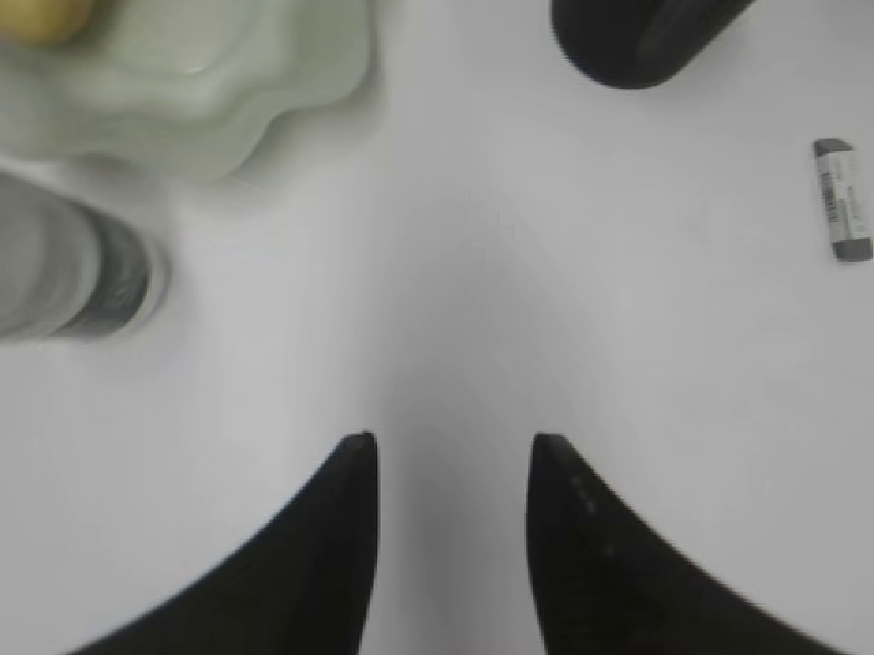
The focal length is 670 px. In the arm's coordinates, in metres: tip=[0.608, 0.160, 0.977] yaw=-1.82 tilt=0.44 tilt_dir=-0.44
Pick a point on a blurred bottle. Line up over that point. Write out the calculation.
Blurred bottle: at (68, 266)
Spot straight below the gripper: (405, 399)
Offset right in the picture ≈ -0.111 m
Offset up in the picture ≈ 0.048 m
Picture right, in the arm's axes = (cos(yaw), sin(yaw)) = (cos(-1.82), sin(-1.82)) = (-0.247, -0.969)
Picture up, in the arm's axes = (-sin(yaw), cos(yaw)) = (0.969, -0.247)
Move = offset right × picture right + offset up × picture up = -0.111 × (-0.247, -0.969) + 0.048 × (0.969, -0.247) = (0.074, 0.096) m
Target = tip + move = (0.608, 0.160) + (0.074, 0.096) = (0.682, 0.256) m
Length of the move = √(0.074² + 0.096²) = 0.121 m
Already lined up (within 0.02 m)? 0.121 ≥ 0.02, so no
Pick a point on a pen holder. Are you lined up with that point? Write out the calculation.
Pen holder: at (642, 33)
Spot straight below the gripper: (405, 399)
Offset right in the picture ≈ 0.097 m
Offset up in the picture ≈ 0.161 m
Picture right, in the arm's axes = (cos(yaw), sin(yaw)) = (cos(-1.82), sin(-1.82)) = (-0.247, -0.969)
Picture up, in the arm's axes = (-sin(yaw), cos(yaw)) = (0.969, -0.247)
Move = offset right × picture right + offset up × picture up = 0.097 × (-0.247, -0.969) + 0.161 × (0.969, -0.247) = (0.132, -0.134) m
Target = tip + move = (0.608, 0.160) + (0.132, -0.134) = (0.740, 0.026) m
Length of the move = √(0.132² + (-0.134)²) = 0.188 m
Lined up (within 0.02 m)? 0.188 ≥ 0.02, so no
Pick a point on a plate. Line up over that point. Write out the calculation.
Plate: at (206, 82)
Spot straight below the gripper: (405, 399)
Offset right in the picture ≈ -0.094 m
Offset up in the picture ≈ 0.144 m
Picture right, in the arm's axes = (cos(yaw), sin(yaw)) = (cos(-1.82), sin(-1.82)) = (-0.247, -0.969)
Picture up, in the arm's axes = (-sin(yaw), cos(yaw)) = (0.969, -0.247)
Move = offset right × picture right + offset up × picture up = -0.094 × (-0.247, -0.969) + 0.144 × (0.969, -0.247) = (0.163, 0.056) m
Target = tip + move = (0.608, 0.160) + (0.163, 0.056) = (0.771, 0.216) m
Length of the move = √(0.163² + 0.056²) = 0.172 m
Already lined up (within 0.02 m)? 0.172 ≥ 0.02, so no
